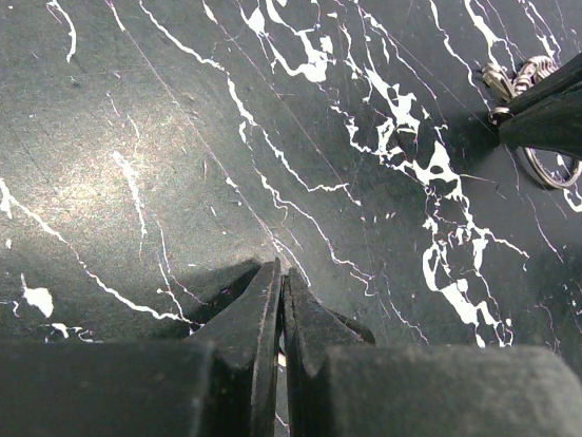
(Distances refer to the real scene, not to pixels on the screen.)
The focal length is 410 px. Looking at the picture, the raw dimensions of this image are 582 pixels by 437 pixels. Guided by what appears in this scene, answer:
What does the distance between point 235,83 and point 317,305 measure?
9.2cm

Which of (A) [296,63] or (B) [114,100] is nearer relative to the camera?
(B) [114,100]

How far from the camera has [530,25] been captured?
0.276 m

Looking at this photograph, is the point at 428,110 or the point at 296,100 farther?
the point at 428,110

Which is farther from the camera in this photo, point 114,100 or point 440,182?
point 440,182

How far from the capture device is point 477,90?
23.5 cm

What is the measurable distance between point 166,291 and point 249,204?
4.3 centimetres

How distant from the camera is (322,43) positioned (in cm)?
17.8

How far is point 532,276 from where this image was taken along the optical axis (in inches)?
9.59

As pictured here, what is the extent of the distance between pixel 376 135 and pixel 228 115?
7.3 cm

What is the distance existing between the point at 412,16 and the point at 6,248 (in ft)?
0.677

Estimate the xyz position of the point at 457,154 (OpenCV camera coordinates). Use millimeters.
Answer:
(87, -33, 218)

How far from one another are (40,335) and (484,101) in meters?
0.241

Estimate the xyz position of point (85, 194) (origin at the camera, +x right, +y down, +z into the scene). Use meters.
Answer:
(-0.062, -0.007, 0.122)

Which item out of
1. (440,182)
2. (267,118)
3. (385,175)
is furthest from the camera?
(440,182)

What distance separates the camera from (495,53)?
0.817 feet

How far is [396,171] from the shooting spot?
19.3 centimetres

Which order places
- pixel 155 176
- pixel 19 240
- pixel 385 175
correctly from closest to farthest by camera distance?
1. pixel 19 240
2. pixel 155 176
3. pixel 385 175

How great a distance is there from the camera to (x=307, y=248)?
162mm

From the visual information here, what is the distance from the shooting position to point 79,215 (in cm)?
12.1

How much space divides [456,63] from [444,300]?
128 mm

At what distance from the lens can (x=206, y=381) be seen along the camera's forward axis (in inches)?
1.57

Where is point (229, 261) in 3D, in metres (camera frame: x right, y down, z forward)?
(-0.022, 0.015, 0.144)
